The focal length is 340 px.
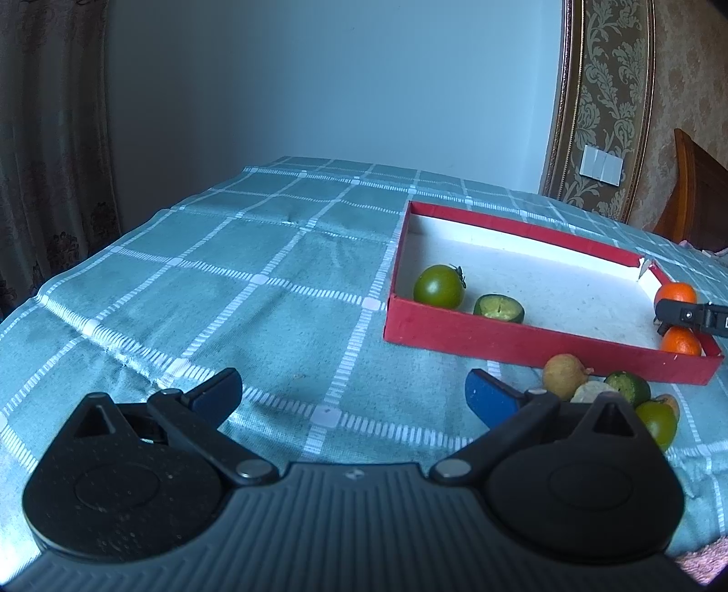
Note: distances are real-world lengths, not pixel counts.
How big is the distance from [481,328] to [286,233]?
0.715 ft

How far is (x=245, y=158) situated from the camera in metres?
0.799

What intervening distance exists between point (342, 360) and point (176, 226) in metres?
0.265

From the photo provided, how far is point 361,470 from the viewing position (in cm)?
6.1

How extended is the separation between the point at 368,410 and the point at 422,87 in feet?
2.620

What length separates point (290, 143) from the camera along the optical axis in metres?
0.785

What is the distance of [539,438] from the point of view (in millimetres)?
77

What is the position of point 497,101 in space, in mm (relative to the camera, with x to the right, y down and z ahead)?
(371, -485, 723)

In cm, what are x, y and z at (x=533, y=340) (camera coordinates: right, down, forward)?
(10.5, 3.0, 17.8)

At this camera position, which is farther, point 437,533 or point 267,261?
point 267,261

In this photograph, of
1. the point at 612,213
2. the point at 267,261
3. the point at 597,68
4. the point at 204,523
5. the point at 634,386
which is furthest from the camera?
the point at 612,213

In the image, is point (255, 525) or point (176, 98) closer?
point (255, 525)

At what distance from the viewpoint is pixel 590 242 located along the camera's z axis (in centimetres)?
31.4

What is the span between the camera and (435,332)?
0.630ft

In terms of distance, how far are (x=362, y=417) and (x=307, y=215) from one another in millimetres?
268

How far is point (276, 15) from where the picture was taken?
1.996 feet

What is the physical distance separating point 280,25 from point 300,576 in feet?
2.996

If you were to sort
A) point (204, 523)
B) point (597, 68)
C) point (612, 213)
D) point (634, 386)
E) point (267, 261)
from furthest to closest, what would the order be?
point (612, 213)
point (597, 68)
point (267, 261)
point (634, 386)
point (204, 523)

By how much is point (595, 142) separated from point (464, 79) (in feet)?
1.347

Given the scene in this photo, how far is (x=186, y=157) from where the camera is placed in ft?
2.558

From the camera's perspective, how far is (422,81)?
0.707 meters

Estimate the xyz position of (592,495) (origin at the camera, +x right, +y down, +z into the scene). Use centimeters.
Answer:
(4.5, 3.9, 4.3)

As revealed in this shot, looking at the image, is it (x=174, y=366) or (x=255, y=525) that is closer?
(x=255, y=525)
